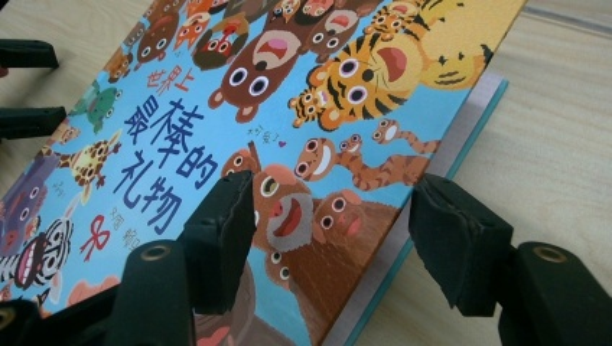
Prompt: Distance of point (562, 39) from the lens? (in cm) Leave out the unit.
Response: 14.9

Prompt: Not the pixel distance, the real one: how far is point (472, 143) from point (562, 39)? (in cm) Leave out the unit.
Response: 6.6

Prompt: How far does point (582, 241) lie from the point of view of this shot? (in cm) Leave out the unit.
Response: 12.3

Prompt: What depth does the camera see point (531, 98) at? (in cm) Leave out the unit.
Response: 14.5

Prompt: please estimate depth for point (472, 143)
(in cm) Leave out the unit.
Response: 14.8

